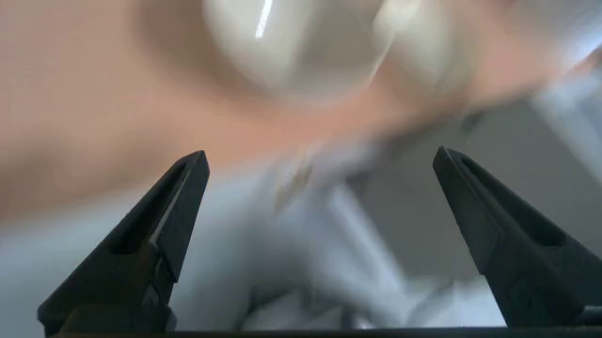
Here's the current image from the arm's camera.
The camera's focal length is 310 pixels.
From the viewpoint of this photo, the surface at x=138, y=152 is 20 cm away.
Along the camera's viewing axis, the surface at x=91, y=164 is 19 cm out.
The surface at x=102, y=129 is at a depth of 20 cm.
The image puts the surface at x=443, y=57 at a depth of 35 cm.
